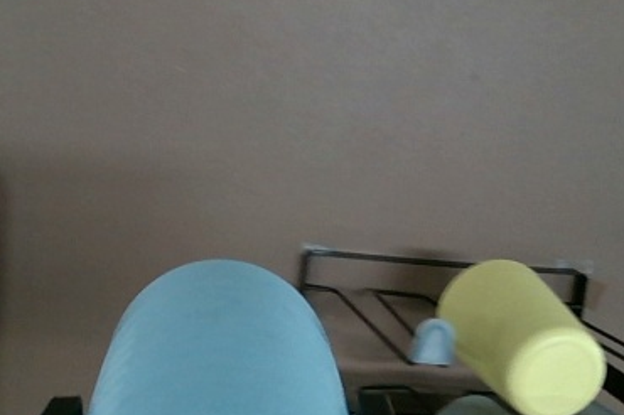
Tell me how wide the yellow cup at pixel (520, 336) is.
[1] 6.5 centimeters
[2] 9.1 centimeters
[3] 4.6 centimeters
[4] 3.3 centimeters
1
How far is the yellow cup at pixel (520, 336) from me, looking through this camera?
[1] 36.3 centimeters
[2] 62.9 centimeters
1
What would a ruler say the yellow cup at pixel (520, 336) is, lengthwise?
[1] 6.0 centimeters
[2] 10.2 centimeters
2
